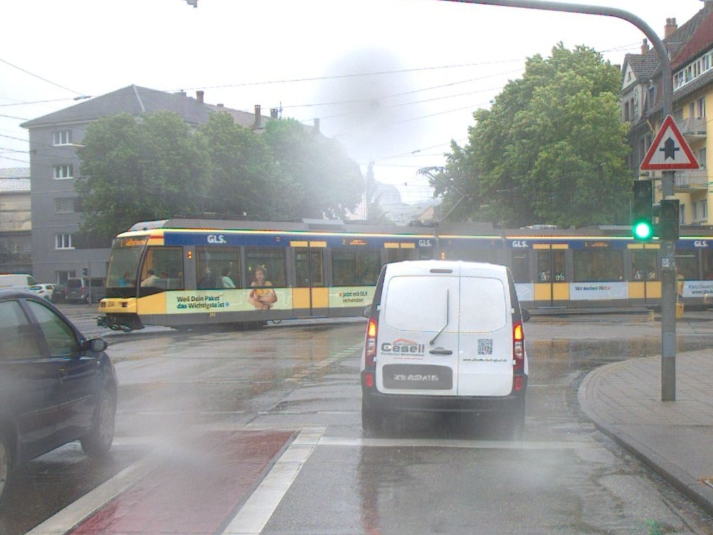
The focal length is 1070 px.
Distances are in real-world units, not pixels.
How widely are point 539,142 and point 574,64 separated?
52.4 meters

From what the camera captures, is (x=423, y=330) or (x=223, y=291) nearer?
(x=423, y=330)

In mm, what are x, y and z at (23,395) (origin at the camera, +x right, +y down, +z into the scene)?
(-2332, 858, 7727)

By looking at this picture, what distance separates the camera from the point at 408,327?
1071 cm

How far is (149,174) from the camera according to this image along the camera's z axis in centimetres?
7797

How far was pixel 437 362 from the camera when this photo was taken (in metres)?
10.7

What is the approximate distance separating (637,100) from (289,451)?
212 inches

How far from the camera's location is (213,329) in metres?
33.1

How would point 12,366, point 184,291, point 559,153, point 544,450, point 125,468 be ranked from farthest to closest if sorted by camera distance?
1. point 559,153
2. point 184,291
3. point 544,450
4. point 125,468
5. point 12,366

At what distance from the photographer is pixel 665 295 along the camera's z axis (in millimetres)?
43096

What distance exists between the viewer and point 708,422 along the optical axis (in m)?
11.7

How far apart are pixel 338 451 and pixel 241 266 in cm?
2375

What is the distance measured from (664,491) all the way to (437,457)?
2.92 m

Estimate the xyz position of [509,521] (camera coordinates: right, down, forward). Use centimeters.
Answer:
(150, 237, 1037)

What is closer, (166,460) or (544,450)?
(166,460)

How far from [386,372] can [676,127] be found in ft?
20.6

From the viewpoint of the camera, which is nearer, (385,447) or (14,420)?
(14,420)

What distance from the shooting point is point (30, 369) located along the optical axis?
7.15m

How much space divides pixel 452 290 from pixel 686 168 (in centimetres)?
544

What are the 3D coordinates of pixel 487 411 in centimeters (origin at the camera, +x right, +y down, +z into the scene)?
(131, 137, 1057)

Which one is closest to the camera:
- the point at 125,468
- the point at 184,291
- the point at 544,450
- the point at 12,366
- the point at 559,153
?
the point at 12,366

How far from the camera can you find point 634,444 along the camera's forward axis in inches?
399

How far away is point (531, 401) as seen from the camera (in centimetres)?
1059
